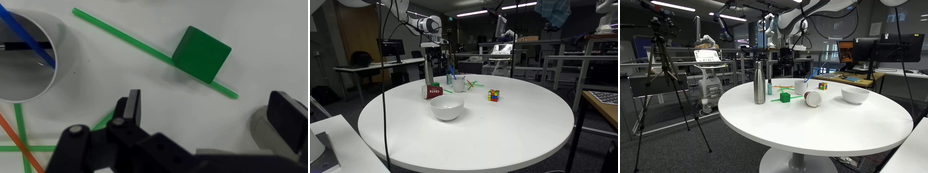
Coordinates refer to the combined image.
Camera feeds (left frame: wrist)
Is the green block @ (202,55) more distant from the camera than 20 centimetres? True or false?

True.

Give the depth of the surface at (161,101) relative to the camera.

Approximately 33.8 centimetres.

Which of the surface at (208,65) or the surface at (96,45) is the shorter distance from the camera?

The surface at (208,65).

From the camera's point of view, which is nearer: the surface at (192,132) or the surface at (103,24)?

The surface at (103,24).

Tell me how far into the scene the surface at (187,28) sits, measured from the camera.

Approximately 30.2 centimetres.

how far away is the surface at (247,70) from the camera in this shot

Approximately 32.3 centimetres.

